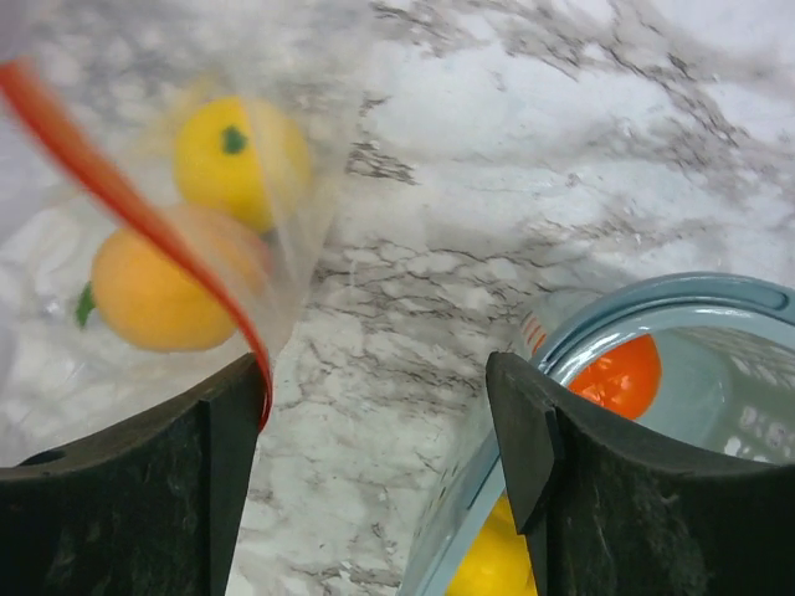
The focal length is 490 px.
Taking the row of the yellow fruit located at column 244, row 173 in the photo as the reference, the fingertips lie below it.
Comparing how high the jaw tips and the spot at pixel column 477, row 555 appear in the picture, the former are higher.
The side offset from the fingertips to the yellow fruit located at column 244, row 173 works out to 7.6 cm to the left.
